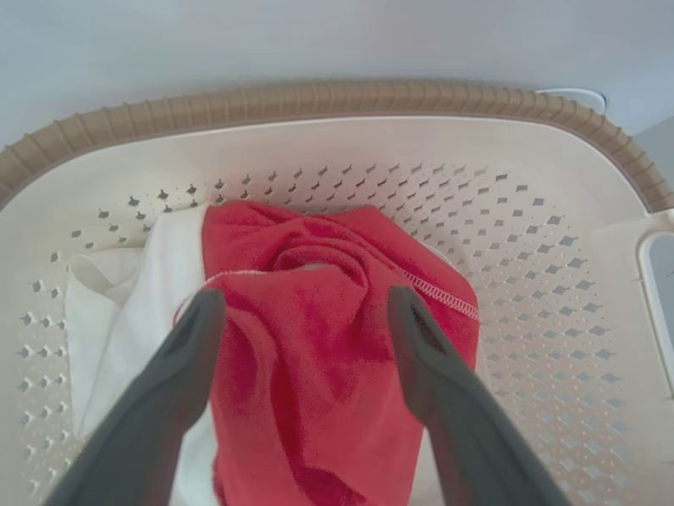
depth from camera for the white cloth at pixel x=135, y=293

19.9 cm

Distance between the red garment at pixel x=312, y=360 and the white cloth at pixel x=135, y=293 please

11.5 cm

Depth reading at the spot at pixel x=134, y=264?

20.7 cm

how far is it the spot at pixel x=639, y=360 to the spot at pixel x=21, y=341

28.9 cm

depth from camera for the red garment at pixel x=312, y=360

13.3 cm

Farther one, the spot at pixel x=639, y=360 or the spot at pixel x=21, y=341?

The spot at pixel x=639, y=360

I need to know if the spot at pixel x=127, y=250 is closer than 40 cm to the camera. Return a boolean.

True

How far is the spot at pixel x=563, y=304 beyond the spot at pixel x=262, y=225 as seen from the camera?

4.3 cm

